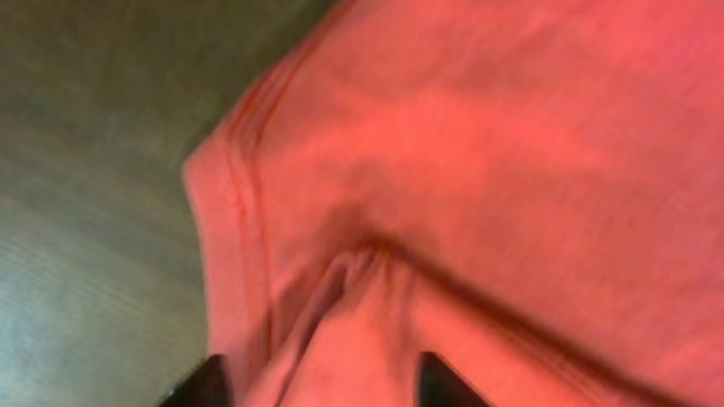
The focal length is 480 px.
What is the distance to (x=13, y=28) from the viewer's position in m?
0.158

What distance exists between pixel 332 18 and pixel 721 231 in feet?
0.498

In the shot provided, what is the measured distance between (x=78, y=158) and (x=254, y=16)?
0.080 metres

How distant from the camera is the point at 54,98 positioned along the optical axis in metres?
0.159

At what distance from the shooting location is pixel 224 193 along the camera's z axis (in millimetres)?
159

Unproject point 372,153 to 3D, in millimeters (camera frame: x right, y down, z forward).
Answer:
(3, -17, 160)

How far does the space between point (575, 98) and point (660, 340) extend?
87mm

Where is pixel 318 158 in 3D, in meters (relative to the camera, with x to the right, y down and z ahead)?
(-0.015, -0.015, 0.159)

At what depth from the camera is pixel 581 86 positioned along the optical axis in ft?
0.546

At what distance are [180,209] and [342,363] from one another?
0.078 metres

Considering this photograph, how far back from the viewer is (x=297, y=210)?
159mm

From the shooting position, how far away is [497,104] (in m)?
0.165

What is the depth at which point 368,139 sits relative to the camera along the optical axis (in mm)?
160

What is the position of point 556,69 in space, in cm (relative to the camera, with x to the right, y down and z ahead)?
(6.6, -4.5, 16.6)

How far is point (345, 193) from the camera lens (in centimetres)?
16.0

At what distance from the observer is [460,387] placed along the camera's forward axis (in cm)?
7.7

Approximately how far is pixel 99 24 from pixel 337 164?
0.097 meters
